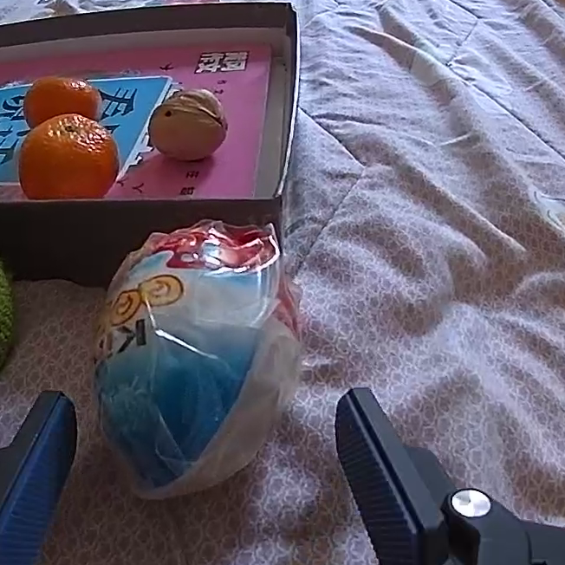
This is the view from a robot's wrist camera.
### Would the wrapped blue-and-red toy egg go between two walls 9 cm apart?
Yes.

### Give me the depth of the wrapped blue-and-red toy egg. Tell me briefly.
Maybe 10.0 cm.

